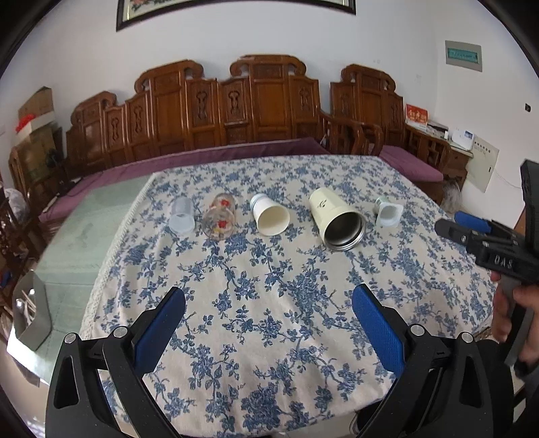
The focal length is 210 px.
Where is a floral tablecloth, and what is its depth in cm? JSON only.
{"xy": [269, 303], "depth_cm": 31.5}
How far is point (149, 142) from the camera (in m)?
1.214
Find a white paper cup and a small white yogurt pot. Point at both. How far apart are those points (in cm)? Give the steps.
White paper cup: at (269, 215), depth ≈ 41.6 cm
Small white yogurt pot: at (388, 212), depth ≈ 43.8 cm
Gap in the image plane ≈ 28.7 cm
Depth gap = 43.8 - 41.6 = 2.2 cm
Straight-line distance = √(gap in the image plane² + depth gap²) = √(28.7² + 2.2²) = 28.8 cm
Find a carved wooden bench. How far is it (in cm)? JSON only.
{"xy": [235, 111], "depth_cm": 123.2}
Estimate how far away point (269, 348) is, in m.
0.256
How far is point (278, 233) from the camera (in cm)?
44.1
